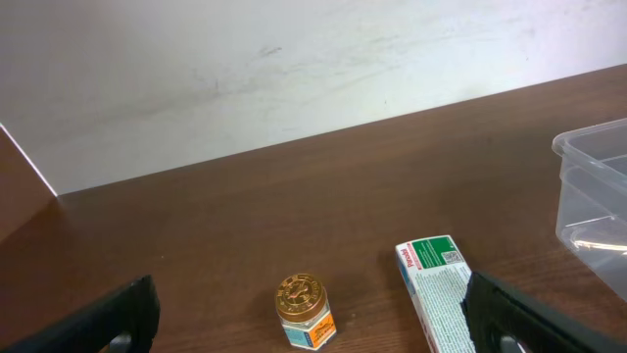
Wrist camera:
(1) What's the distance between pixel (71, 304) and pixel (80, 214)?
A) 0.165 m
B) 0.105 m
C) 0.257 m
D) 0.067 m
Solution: C)
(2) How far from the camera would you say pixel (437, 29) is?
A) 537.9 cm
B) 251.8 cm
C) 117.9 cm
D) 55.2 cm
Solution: D)
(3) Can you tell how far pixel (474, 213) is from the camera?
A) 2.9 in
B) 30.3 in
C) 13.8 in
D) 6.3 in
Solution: C)
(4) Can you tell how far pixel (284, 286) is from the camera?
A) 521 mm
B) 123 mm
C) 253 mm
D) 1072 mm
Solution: C)
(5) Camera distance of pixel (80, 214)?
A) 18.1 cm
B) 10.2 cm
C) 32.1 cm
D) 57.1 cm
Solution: D)
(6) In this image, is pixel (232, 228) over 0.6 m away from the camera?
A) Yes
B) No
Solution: B)
